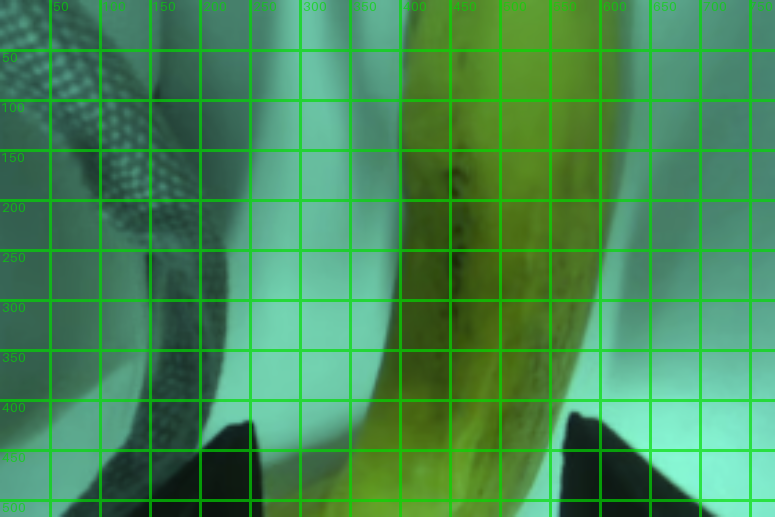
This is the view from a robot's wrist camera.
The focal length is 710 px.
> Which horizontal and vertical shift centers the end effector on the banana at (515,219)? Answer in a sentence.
Move 1.8 cm to the right and 4.1 cm up to align with the banana at (515,219).
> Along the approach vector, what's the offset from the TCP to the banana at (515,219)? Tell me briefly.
Close to 1.1 cm.
